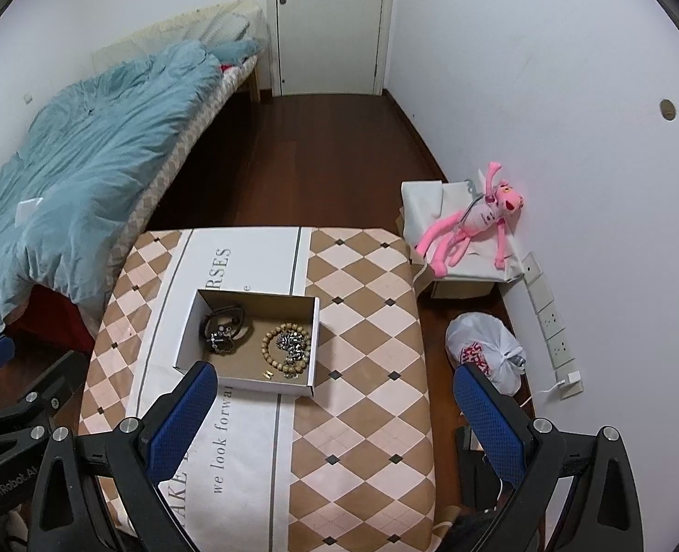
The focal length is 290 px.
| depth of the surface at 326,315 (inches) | 17 |
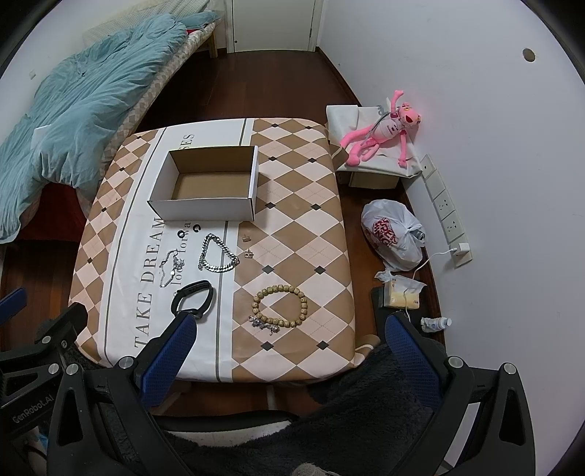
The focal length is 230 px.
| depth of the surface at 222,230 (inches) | 15 |
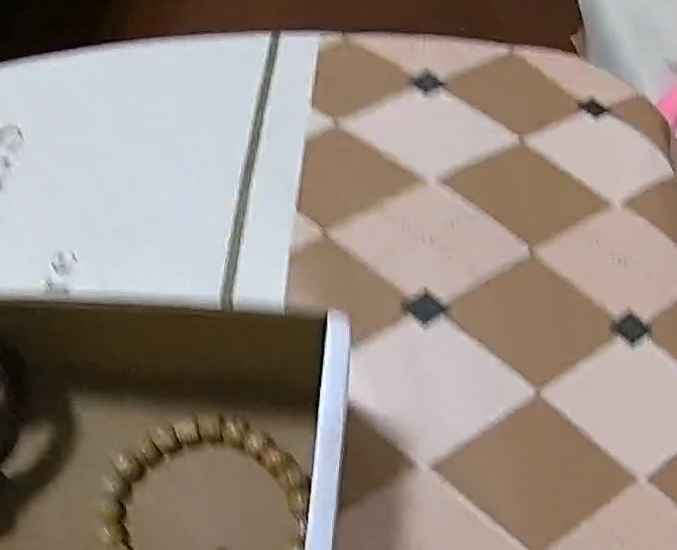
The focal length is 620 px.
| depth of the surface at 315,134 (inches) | 11 |
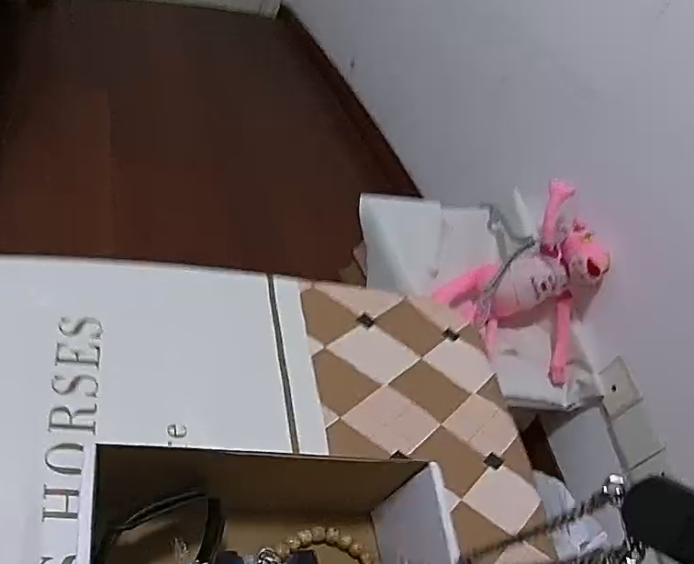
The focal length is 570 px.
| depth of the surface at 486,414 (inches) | 17 |
